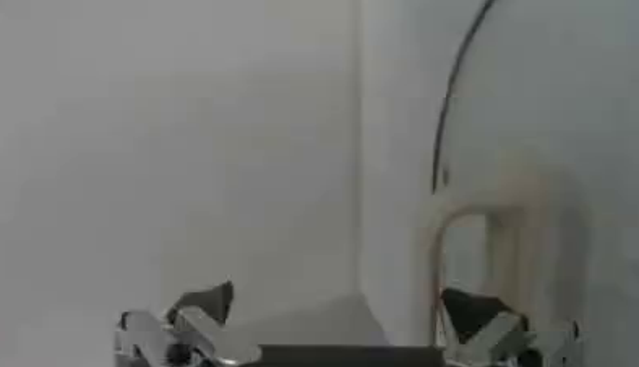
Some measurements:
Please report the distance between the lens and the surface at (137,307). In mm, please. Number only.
603
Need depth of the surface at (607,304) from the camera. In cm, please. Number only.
22.3
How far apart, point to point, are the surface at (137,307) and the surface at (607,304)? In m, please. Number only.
0.507
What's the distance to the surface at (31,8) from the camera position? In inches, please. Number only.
19.5
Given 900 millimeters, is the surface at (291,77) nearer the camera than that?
Yes
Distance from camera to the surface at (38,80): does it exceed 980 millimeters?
No
